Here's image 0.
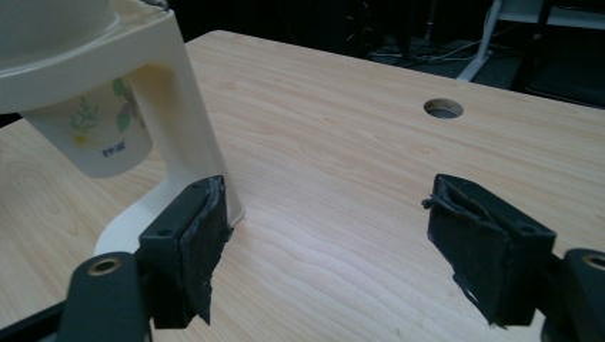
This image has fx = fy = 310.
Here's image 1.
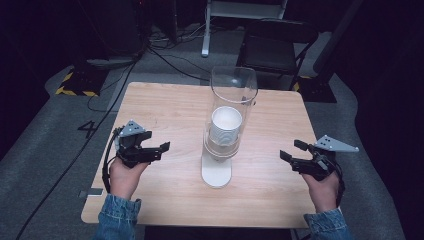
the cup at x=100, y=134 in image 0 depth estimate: 195 millimetres
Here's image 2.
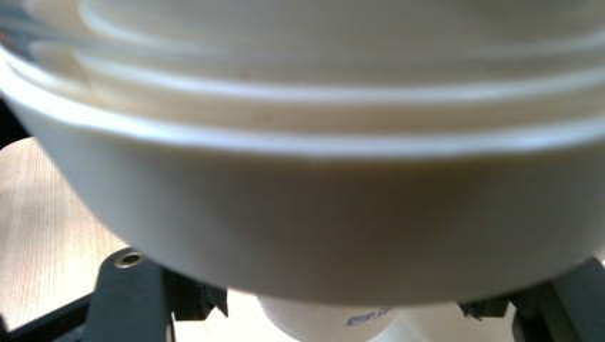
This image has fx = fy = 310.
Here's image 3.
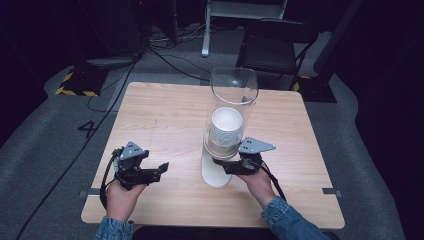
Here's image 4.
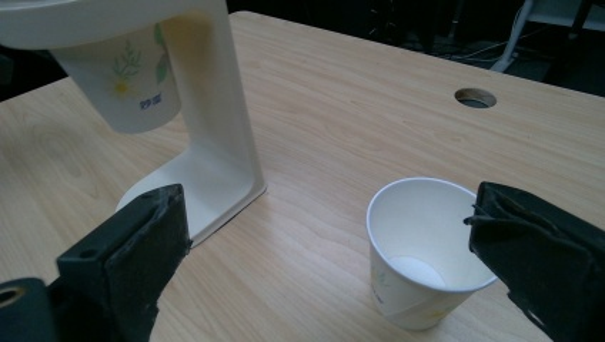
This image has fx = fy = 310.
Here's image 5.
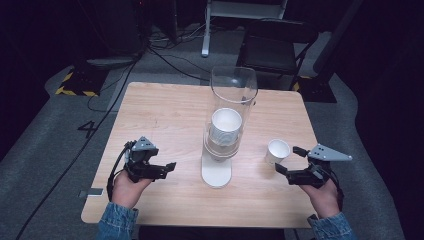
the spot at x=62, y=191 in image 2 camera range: 299 millimetres
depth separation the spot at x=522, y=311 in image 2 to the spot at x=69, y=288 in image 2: 149 millimetres
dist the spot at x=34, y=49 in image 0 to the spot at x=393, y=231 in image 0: 273 millimetres
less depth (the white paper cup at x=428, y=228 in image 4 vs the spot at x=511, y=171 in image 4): The white paper cup at x=428, y=228 in image 4
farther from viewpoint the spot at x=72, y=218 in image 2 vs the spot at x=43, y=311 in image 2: The spot at x=72, y=218 in image 2
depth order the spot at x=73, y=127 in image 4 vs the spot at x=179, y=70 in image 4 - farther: The spot at x=73, y=127 in image 4
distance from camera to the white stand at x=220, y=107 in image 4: 247 millimetres
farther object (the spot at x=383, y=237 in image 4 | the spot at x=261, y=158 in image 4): The spot at x=261, y=158 in image 4
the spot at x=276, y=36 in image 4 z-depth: 587 millimetres
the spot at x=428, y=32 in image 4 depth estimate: 1758 millimetres
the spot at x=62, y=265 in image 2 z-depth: 231 millimetres
